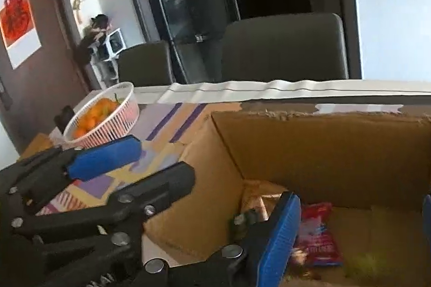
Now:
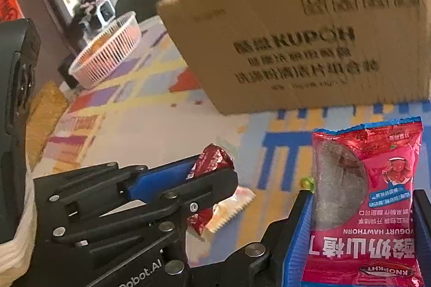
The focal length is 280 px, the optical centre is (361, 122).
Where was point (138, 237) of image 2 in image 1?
on the gripper
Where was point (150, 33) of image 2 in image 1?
[148, 113]
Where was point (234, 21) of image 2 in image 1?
hidden
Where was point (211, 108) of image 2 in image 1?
hidden
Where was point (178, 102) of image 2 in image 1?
hidden
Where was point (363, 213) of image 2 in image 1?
out of view
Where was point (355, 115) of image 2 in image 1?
out of view
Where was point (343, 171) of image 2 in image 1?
out of view
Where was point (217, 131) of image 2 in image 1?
out of view
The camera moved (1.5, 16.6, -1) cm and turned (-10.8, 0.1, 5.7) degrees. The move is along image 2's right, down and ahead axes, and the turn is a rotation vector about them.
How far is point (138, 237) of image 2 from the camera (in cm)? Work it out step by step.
Match in image 1: it moves with the camera, so can't triangulate
Estimated depth ≈ 6.7 cm
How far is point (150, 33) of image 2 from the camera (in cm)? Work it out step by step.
Match in image 1: (148, 113)
Lens distortion: too large to triangulate
Estimated depth ≈ 56.8 cm
